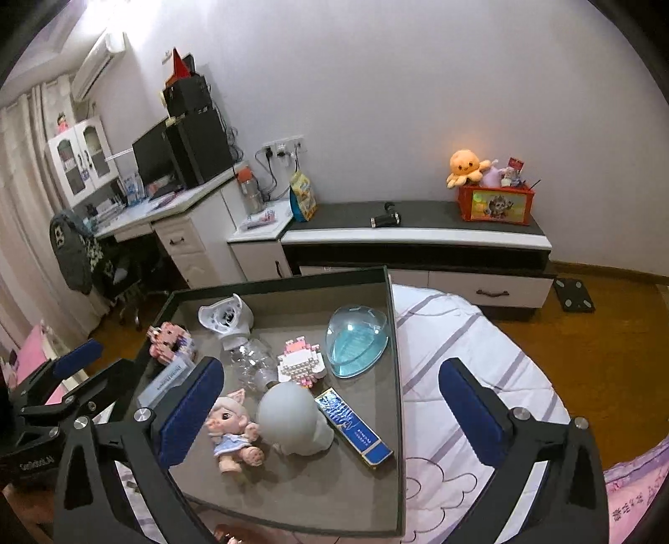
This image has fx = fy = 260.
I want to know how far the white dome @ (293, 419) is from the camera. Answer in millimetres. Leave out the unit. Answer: 148
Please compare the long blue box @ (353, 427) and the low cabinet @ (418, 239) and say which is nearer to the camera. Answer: long blue box
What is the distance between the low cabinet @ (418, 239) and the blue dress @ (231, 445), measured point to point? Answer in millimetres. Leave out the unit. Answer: 902
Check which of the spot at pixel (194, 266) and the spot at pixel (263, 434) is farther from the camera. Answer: spot at pixel (194, 266)
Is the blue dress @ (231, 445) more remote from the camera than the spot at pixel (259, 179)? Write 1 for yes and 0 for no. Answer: 0
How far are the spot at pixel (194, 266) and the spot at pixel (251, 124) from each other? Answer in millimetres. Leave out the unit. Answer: 795
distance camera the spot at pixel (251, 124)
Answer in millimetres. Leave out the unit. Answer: 1116
